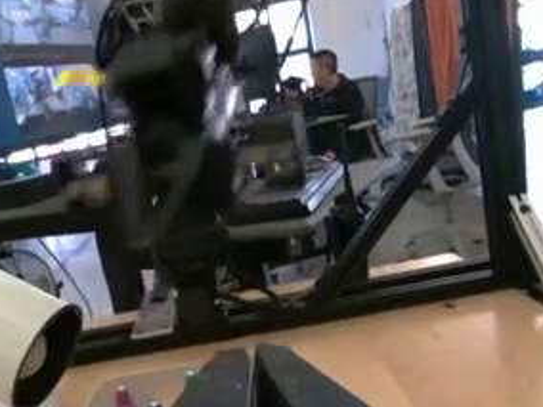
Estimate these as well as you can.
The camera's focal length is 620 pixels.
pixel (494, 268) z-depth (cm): 76.4
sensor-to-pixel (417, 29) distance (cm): 441.7
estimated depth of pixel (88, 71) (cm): 158.0
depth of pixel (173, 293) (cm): 74.3
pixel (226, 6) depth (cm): 45.9
